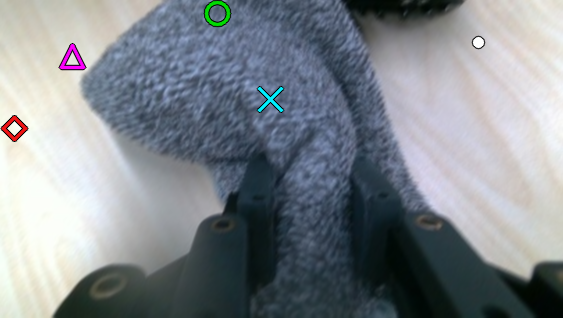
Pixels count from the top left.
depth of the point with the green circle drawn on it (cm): 9.3
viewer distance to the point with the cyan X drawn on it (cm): 8.5
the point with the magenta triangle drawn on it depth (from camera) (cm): 14.3
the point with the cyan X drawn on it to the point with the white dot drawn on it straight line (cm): 11.4
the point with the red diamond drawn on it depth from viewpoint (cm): 13.6
